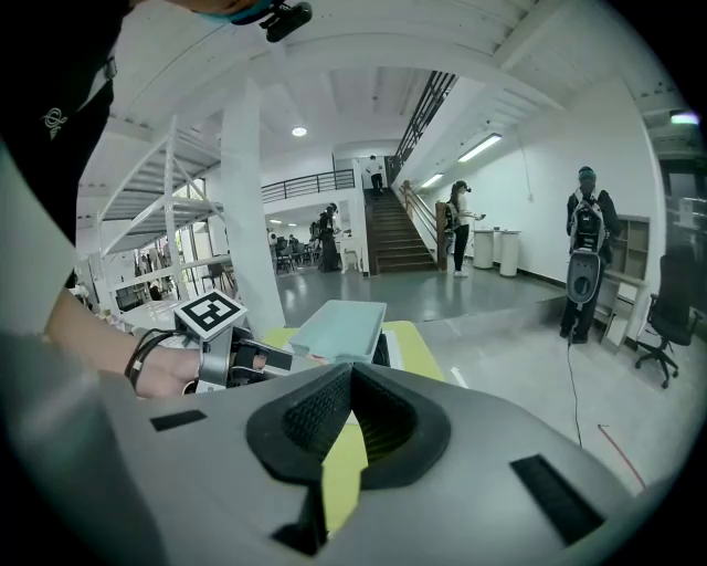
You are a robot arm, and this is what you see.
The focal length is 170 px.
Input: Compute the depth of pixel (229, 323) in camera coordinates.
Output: 0.162 m
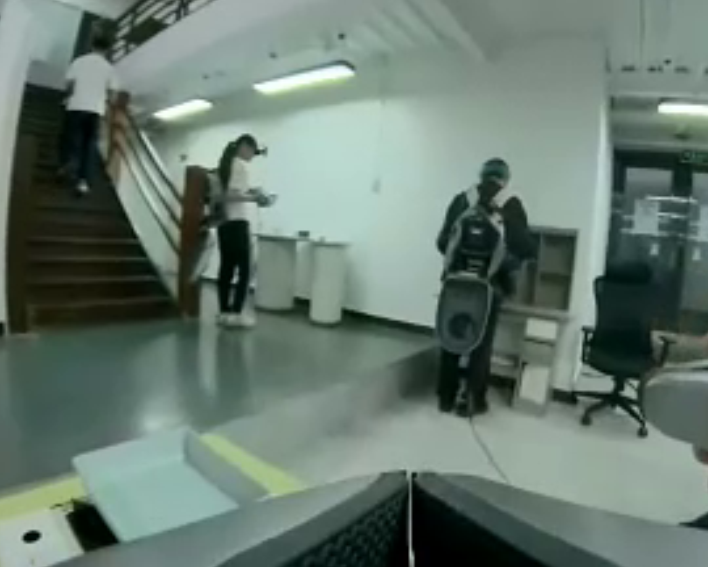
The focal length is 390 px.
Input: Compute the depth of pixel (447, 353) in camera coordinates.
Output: 2.560 m
